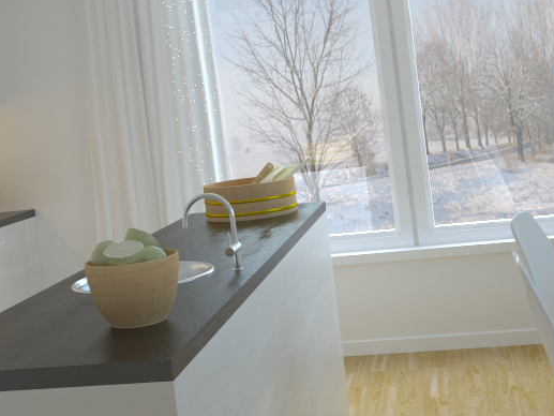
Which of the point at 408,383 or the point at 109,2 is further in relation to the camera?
the point at 109,2

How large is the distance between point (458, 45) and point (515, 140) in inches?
23.1

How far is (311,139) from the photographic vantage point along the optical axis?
17.1 ft

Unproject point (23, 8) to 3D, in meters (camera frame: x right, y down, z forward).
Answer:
(-1.45, -1.14, 5.29)

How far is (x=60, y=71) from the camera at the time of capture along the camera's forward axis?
5301mm

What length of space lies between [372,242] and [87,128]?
5.61ft

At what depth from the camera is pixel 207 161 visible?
516 centimetres

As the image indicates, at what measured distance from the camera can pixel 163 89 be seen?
16.8 feet

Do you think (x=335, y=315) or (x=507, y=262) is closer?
(x=335, y=315)

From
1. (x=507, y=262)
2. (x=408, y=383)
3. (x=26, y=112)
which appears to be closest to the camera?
(x=408, y=383)

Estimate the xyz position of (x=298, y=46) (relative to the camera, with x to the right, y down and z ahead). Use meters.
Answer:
(0.12, -0.88, 5.15)

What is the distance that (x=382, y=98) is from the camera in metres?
5.10

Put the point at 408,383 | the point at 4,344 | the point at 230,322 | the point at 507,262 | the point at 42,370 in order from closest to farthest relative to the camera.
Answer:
the point at 42,370 → the point at 4,344 → the point at 230,322 → the point at 408,383 → the point at 507,262

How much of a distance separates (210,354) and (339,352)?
82.3 inches

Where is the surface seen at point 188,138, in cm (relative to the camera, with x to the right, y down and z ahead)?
(-48, -38, 513)

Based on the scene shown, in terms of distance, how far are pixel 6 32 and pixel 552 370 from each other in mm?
3414

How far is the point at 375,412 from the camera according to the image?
169 inches

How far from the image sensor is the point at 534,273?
3362mm

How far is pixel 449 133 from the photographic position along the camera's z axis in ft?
16.7

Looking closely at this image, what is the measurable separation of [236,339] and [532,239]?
5.21 ft

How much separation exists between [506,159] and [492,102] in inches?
12.2

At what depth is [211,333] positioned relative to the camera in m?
2.05

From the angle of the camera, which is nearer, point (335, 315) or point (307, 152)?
point (335, 315)
